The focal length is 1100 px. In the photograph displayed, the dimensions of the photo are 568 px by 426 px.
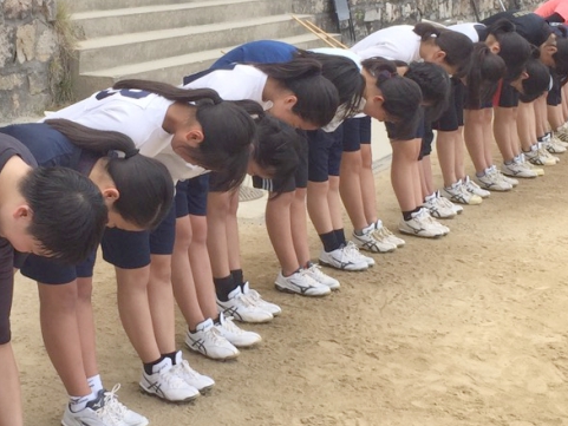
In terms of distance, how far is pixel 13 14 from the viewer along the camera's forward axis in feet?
18.9

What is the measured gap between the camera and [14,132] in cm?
291

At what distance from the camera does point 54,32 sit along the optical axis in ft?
20.4

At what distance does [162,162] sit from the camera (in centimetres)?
343

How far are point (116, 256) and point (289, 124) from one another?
0.89 meters

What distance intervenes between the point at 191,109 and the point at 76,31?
12.3 feet

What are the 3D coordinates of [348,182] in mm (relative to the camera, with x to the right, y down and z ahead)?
(306, -146, 5283)

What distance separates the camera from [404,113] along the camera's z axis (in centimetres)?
477

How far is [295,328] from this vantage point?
432cm

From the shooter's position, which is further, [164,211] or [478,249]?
[478,249]

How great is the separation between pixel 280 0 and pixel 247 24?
3.10ft

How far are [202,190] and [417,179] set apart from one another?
2.23m

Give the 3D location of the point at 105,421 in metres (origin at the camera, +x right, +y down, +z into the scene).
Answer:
(-0.53, 0.63, 3.24)

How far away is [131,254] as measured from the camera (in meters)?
3.39

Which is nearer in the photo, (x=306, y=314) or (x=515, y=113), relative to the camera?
(x=306, y=314)

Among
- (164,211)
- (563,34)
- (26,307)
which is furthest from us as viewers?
(563,34)

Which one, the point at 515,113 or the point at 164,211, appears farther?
the point at 515,113

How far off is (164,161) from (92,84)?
312 centimetres

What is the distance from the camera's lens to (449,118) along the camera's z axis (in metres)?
6.21

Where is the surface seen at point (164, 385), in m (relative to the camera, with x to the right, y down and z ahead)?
(-0.39, 0.56, 3.57)

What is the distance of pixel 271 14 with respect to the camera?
9473 mm

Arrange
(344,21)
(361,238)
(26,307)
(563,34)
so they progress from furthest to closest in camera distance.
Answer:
(344,21) > (563,34) > (361,238) > (26,307)

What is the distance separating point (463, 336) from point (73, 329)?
1.72 m
